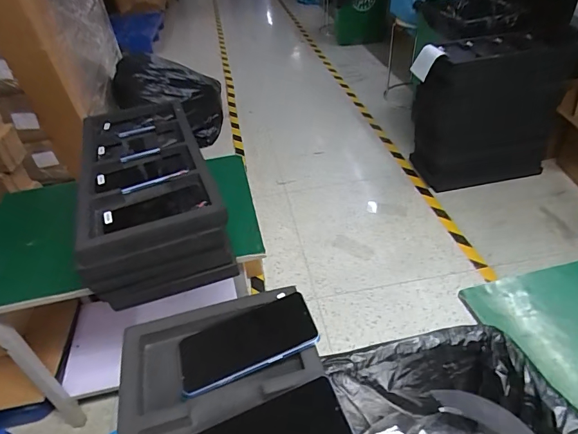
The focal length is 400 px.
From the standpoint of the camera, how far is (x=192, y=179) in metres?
0.701

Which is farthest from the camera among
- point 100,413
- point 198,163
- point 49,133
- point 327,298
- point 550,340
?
point 49,133

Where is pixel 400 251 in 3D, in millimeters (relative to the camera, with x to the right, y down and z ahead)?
(398, 123, 1426)

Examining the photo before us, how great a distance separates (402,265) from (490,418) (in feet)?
2.853

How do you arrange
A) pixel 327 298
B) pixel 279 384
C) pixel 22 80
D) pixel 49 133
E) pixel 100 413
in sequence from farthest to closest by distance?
pixel 49 133 > pixel 22 80 > pixel 327 298 > pixel 100 413 > pixel 279 384

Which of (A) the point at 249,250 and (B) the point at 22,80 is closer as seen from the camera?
(A) the point at 249,250

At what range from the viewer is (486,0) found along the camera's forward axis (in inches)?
64.44

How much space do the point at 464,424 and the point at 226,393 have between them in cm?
35.4

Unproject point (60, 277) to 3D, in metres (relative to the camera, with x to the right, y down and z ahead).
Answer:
(-0.424, 0.112, 0.738)

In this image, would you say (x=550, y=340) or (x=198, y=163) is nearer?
(x=550, y=340)

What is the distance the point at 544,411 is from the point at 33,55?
5.642 feet

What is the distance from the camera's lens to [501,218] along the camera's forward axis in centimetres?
145.7

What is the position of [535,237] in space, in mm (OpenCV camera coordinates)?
(864, 71, 1397)

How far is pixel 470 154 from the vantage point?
1563 mm

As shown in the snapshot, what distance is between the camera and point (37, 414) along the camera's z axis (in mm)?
1005

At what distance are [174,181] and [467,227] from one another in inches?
45.27

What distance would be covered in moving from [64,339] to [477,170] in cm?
157.9

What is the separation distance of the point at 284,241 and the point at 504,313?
95.7 centimetres

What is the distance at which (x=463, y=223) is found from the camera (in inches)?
58.39

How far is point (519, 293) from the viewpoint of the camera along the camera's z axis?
64.3 centimetres

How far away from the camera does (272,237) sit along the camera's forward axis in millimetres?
1537

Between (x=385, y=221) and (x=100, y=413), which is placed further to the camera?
(x=385, y=221)

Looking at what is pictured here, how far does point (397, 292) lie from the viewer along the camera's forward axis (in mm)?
1281
